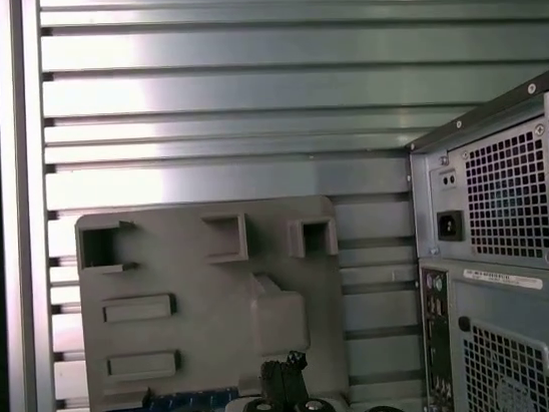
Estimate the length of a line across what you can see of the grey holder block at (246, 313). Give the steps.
True span ≈ 21.8 cm
Endpoints: (83, 330), (343, 304)
Span in the image = √((343 - 83)² + (330 - 304)²) = 261 px
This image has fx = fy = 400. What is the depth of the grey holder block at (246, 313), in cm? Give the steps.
Distance from the camera = focal length × true span / span in the image = 400 × 21.8 / 261 = 33.4 cm
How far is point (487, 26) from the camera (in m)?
0.36
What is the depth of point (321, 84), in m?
0.35
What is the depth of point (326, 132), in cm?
35.0
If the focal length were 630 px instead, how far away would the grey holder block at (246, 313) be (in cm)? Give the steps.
Distance from the camera = focal length × true span / span in the image = 630 × 21.8 / 261 = 52.6 cm
